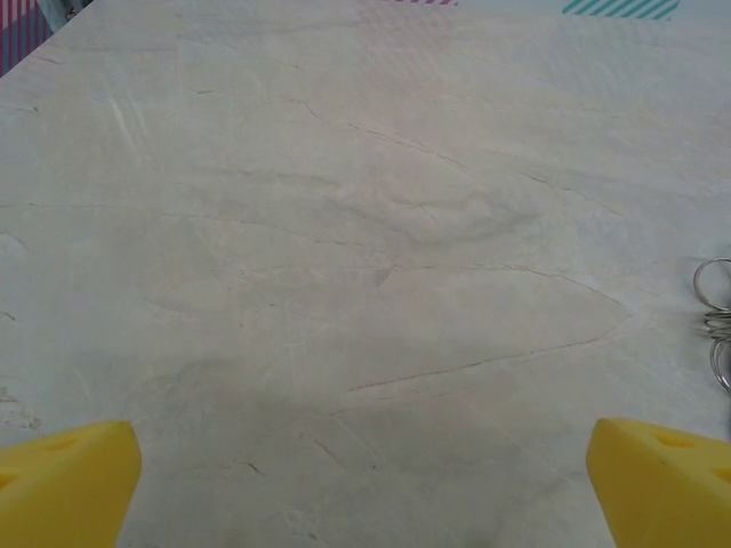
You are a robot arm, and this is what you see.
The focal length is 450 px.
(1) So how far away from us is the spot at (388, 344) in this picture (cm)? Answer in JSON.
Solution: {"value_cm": 17.1}
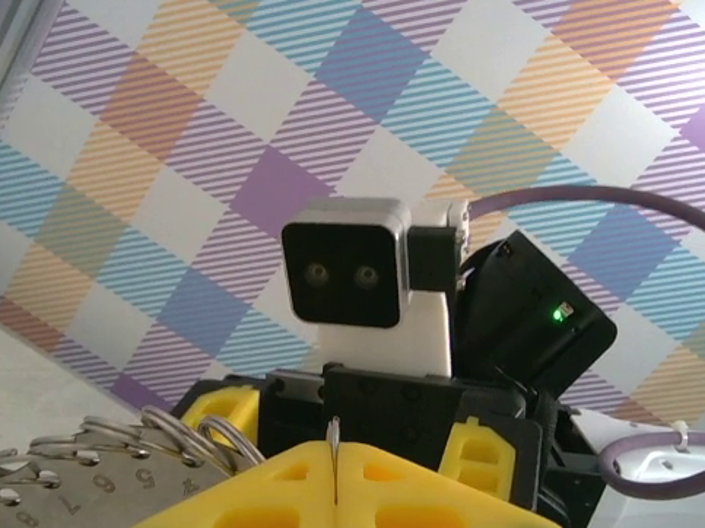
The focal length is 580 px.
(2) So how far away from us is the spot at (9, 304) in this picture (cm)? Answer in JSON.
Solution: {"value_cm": 70.6}
